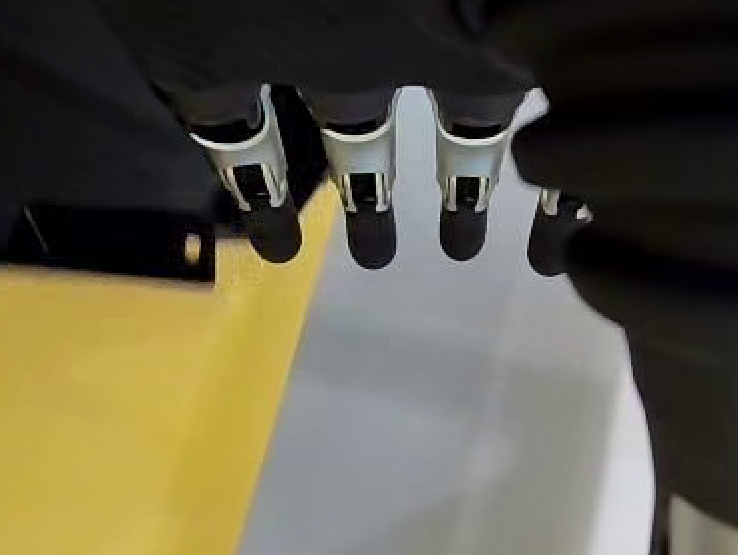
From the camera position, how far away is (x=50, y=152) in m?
0.141

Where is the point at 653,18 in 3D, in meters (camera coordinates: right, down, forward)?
(0.023, -0.021, 0.055)

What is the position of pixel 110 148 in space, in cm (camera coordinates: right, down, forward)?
(-5.6, -2.7, 14.6)

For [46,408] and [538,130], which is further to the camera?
[46,408]

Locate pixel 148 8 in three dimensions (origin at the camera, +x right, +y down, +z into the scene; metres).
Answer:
(-0.028, -0.033, 0.089)

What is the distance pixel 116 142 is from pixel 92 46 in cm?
1.9

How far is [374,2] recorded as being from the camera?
0.076 m

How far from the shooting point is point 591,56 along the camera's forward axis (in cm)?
6.0

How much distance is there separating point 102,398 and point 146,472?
0.088ft

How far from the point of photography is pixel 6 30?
131 mm

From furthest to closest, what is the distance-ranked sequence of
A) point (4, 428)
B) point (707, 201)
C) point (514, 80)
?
point (4, 428) > point (514, 80) > point (707, 201)

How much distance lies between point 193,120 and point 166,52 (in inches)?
1.19

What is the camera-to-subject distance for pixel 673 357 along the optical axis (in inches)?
2.52

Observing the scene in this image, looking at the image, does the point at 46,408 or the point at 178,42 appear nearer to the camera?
the point at 178,42

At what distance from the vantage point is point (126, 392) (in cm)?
15.0

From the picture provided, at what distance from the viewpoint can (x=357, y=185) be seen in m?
0.167

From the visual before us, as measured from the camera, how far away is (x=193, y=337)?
0.177 m

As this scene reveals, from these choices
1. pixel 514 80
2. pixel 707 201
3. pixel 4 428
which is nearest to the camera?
pixel 707 201

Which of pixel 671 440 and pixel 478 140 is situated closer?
pixel 671 440

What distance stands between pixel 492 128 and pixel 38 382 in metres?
0.110

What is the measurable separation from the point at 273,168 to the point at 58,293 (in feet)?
0.167

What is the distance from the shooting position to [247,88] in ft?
0.376

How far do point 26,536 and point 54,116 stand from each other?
0.289 ft
